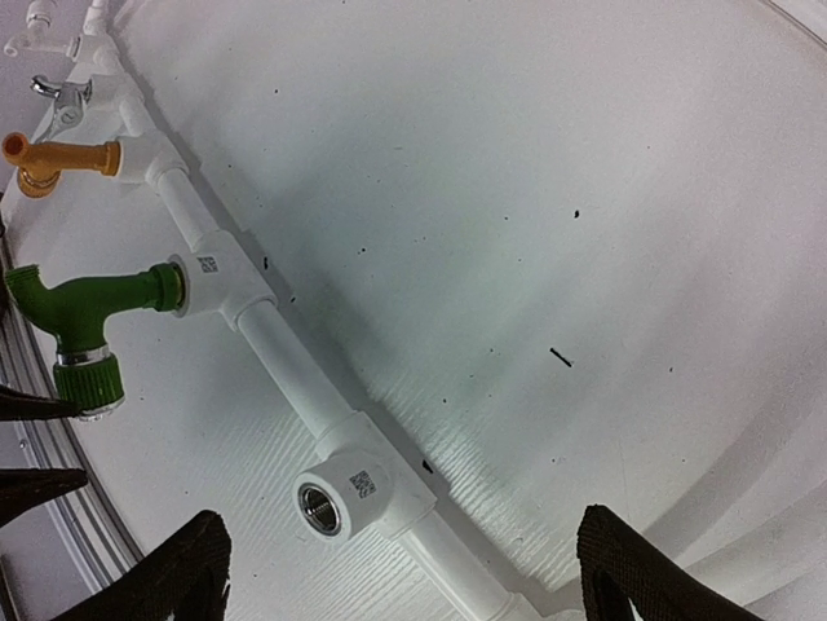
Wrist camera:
Query: By how much should the gripper move forward to bring its tips level with the green faucet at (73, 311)? [centimeters] Digits only.
Result: 9.7
Query: Tell me the horizontal and vertical moves to align the end effector with the green faucet. [centimeters] Digits only. Count right and down as positive.
Result: -16.3, -0.9
